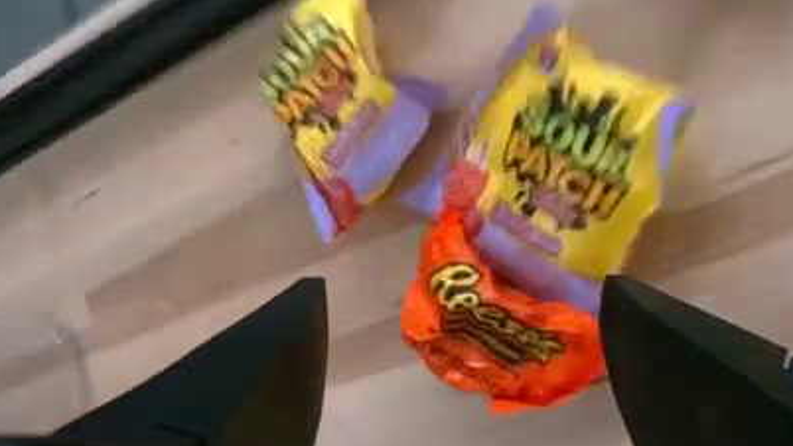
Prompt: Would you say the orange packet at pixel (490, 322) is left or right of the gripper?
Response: Right

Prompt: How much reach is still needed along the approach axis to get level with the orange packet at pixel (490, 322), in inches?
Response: 2.5 inches

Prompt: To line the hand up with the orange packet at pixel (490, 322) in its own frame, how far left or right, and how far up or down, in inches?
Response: 0.5 inches to the right, 1.7 inches down

